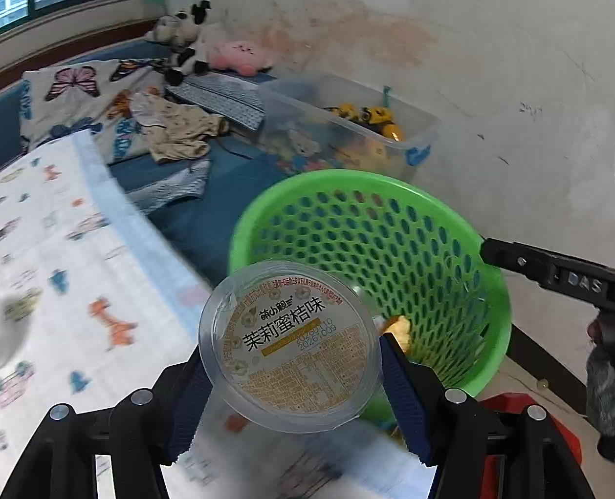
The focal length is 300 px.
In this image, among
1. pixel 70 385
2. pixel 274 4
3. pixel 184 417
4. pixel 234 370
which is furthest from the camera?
pixel 274 4

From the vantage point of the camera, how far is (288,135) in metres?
0.758

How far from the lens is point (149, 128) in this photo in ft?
2.739

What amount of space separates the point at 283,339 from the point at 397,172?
63.5 cm

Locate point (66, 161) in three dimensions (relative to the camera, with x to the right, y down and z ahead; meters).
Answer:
(-0.335, -0.128, 0.308)

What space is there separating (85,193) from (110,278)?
14.3cm

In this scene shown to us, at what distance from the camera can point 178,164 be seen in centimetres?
82.0

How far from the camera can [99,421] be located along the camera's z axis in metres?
0.058

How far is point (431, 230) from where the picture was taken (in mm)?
342

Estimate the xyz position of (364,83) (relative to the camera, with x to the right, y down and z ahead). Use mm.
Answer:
(181, -515, 820)

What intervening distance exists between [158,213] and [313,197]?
508mm

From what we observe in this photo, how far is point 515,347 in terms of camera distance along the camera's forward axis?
2.972 feet

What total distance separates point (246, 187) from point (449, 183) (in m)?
0.591

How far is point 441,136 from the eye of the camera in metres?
0.765

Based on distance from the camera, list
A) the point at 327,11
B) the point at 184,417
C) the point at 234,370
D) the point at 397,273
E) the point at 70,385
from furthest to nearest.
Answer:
the point at 327,11
the point at 397,273
the point at 70,385
the point at 234,370
the point at 184,417

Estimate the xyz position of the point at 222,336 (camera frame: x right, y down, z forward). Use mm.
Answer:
(-30, 31, 102)

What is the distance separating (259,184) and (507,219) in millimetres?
727

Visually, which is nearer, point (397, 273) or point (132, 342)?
point (132, 342)

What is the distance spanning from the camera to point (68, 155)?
0.319m

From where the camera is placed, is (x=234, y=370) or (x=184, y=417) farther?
(x=234, y=370)

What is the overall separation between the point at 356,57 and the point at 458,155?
428 millimetres

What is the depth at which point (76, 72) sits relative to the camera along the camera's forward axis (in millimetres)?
671

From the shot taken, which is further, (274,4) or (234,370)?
(274,4)
